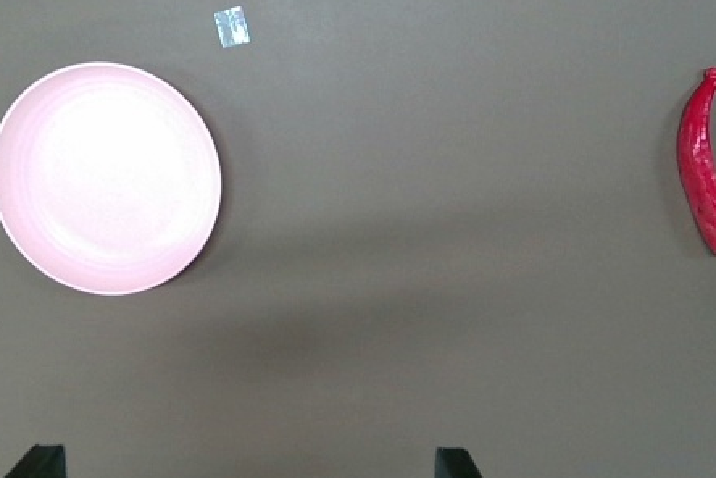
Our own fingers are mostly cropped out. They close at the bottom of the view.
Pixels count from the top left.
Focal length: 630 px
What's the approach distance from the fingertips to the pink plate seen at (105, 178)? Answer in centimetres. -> Around 39.3 cm to go.
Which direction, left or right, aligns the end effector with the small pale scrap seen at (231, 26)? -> Hmm, left.
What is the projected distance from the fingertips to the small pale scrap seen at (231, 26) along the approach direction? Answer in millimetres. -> 382 mm ahead.
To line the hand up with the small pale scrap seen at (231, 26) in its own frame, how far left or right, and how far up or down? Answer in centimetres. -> The gripper should go 4.2 cm to the left and 19.7 cm up.
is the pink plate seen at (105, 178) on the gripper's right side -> No
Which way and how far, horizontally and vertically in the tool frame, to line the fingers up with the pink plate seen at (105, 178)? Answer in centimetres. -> The sideways and vertical offset from the gripper's axis to the pink plate seen at (105, 178) is 15.5 cm to the left and 6.9 cm up.
